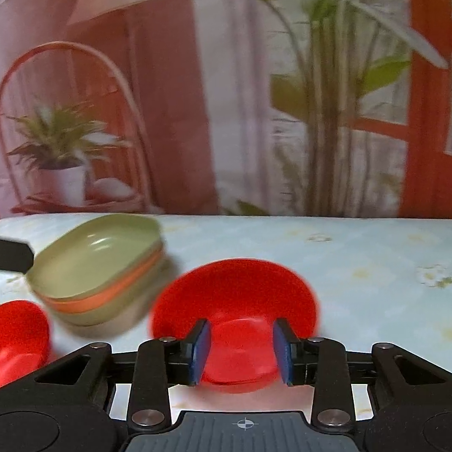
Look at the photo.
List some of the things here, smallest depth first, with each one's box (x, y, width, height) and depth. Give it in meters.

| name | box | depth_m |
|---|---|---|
| orange bowl | [37, 245, 127, 69] | 0.251 |
| red bowl | [151, 259, 166, 134] | 0.264 |
| green bowl | [46, 257, 123, 70] | 0.326 |
| green bowl | [26, 213, 136, 88] | 0.351 |

